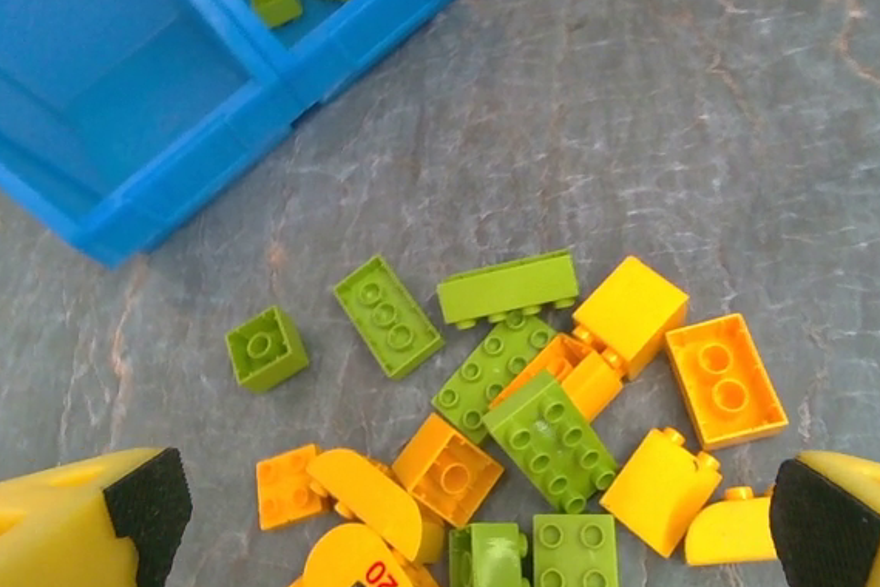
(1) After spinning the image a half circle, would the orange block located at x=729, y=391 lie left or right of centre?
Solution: left
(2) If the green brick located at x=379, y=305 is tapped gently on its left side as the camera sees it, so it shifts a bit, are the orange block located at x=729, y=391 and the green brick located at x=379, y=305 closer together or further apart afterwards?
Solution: closer together
